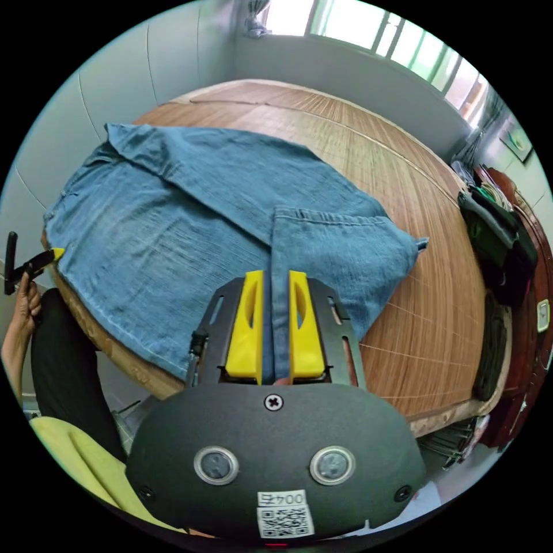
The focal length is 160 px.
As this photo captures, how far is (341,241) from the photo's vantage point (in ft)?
0.735

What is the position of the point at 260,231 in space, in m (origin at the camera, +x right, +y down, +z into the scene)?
(-0.021, -0.070, 0.227)

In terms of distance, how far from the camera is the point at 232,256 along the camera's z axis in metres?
0.210

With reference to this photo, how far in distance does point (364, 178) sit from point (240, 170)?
0.944 ft

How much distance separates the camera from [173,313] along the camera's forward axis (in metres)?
0.177

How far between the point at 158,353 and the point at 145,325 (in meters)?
0.042

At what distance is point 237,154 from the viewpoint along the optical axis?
10.74 inches

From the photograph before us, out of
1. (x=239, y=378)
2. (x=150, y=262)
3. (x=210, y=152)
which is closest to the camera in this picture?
(x=239, y=378)

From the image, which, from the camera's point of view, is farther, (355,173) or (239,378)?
(355,173)

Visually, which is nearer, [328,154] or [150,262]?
[150,262]

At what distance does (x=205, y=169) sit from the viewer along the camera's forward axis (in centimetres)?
25.0

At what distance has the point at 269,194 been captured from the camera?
251mm

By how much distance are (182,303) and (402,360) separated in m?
0.346

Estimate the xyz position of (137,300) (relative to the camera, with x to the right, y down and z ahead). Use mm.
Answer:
(-191, 29, 174)

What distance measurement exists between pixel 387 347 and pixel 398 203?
13.42 inches

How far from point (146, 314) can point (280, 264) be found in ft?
0.629

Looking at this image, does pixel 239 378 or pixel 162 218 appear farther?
pixel 162 218

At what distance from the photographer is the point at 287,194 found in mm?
256

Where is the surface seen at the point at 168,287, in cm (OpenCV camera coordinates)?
(-14.1, 1.1, 18.6)

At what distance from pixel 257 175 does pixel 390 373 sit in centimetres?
40.6

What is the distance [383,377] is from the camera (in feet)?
0.613

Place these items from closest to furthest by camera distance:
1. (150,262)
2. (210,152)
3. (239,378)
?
(239,378)
(150,262)
(210,152)

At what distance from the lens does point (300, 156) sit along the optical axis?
29.3 cm
